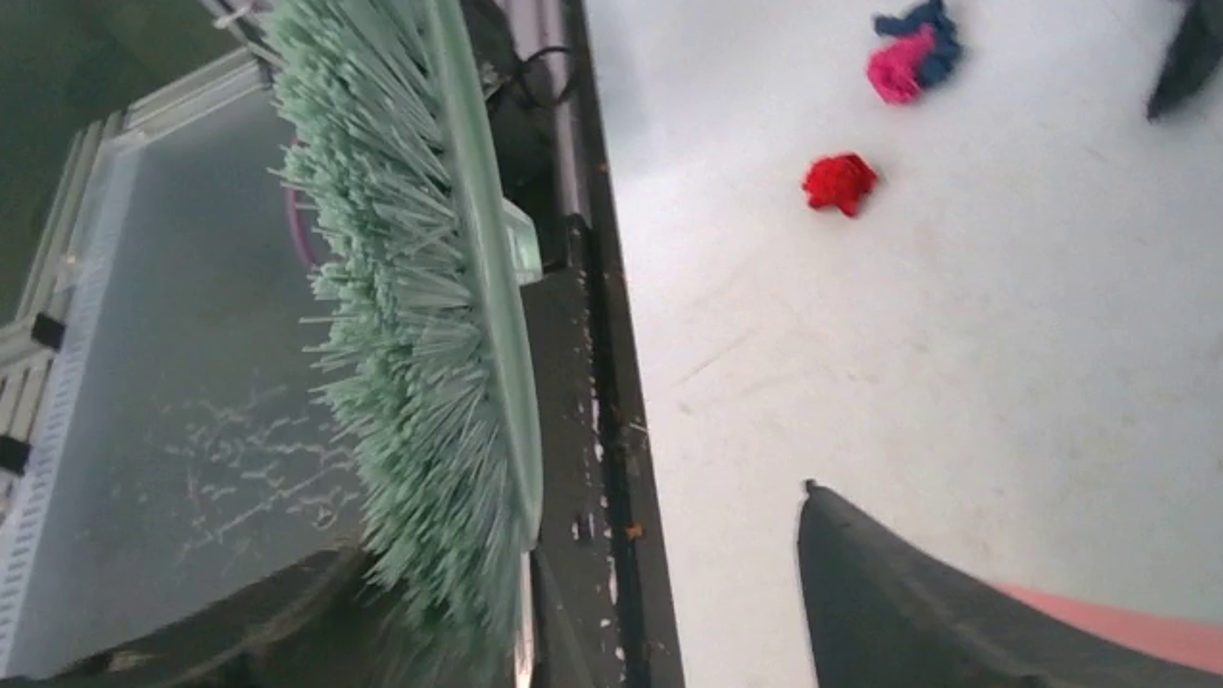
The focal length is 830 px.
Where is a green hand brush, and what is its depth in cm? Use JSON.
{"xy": [390, 160], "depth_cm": 9.4}
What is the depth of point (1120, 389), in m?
0.366
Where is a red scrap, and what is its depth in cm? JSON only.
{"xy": [838, 185], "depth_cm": 45.2}
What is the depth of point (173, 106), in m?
0.838
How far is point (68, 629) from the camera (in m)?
0.561
